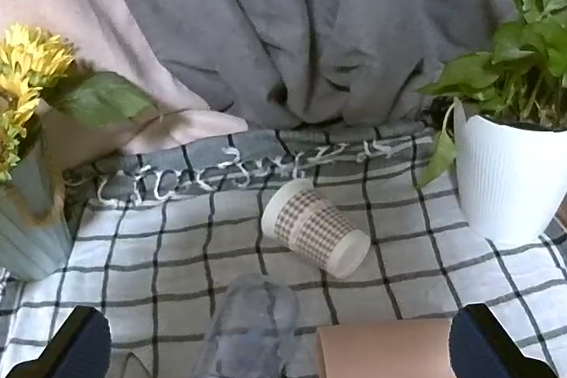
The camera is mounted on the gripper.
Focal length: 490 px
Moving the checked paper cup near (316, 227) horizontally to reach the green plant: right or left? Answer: right
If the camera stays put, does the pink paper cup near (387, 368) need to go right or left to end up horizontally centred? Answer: left
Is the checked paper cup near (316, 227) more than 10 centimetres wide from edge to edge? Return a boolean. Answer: false
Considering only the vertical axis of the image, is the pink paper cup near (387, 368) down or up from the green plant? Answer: down
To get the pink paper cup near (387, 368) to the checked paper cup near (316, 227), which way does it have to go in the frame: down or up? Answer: up
